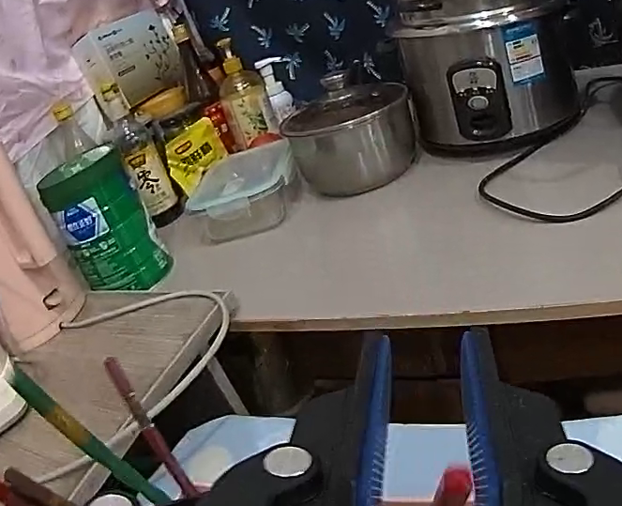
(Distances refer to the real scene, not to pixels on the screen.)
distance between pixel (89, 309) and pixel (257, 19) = 26.8 inches
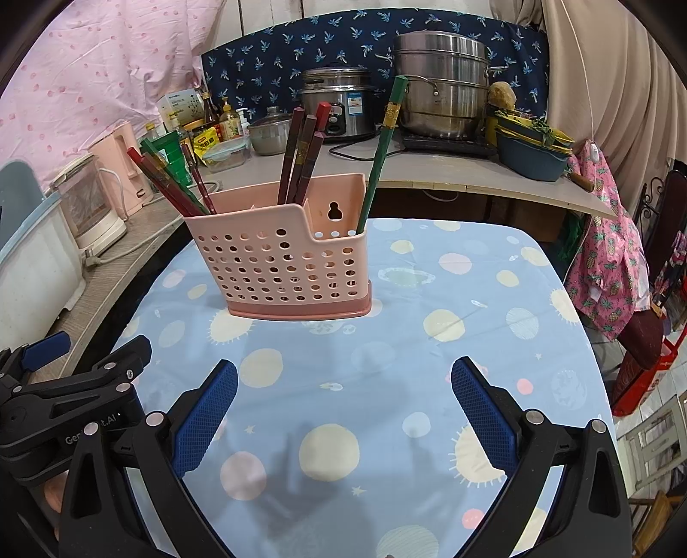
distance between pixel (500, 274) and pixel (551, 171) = 18.0 inches
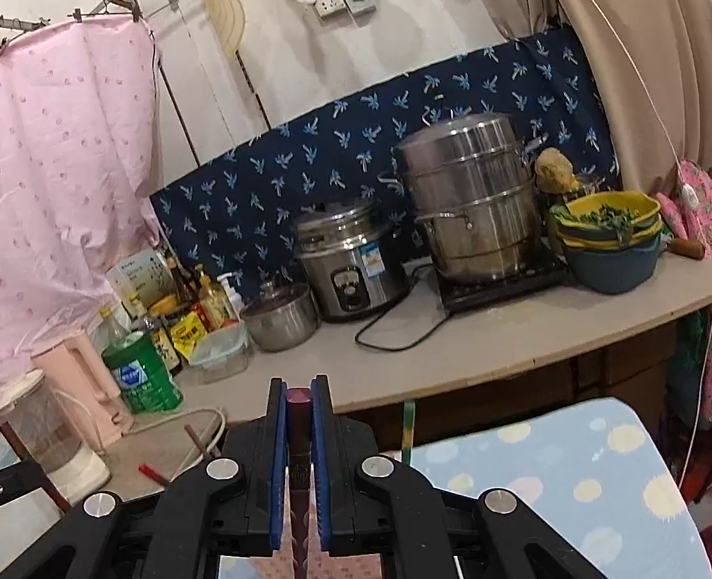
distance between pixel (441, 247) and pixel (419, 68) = 20.7 inches
